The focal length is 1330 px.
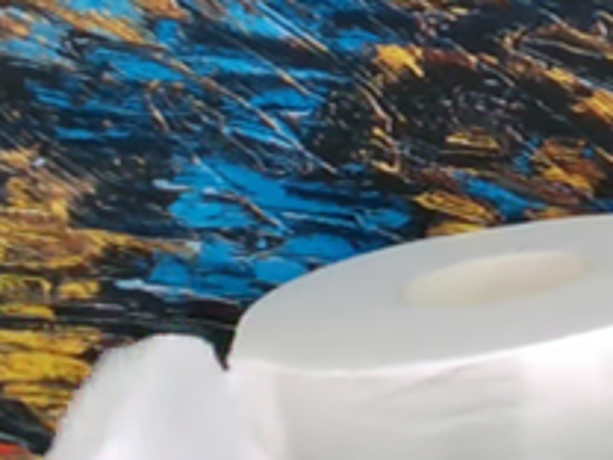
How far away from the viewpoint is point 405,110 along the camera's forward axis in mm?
332

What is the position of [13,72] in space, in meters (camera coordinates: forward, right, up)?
(0.340, -0.071, 0.039)

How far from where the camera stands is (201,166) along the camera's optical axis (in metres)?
0.339

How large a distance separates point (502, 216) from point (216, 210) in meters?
0.071

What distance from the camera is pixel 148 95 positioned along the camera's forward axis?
13.29 inches

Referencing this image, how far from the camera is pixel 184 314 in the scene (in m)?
0.347

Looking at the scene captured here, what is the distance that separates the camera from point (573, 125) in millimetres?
328

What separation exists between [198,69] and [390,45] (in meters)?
0.047

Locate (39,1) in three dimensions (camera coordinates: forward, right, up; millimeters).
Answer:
(336, -64, 56)

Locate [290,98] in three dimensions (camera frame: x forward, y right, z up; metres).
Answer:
(0.334, -0.004, 0.033)

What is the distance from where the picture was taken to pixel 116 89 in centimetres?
33.8

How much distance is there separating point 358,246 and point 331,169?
2.1cm

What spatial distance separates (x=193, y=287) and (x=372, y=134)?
5.9cm

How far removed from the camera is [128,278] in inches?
13.61

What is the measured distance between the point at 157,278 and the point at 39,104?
5.1 centimetres

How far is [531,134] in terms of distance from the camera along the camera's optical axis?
12.97 inches

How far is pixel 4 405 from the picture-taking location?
0.356 meters
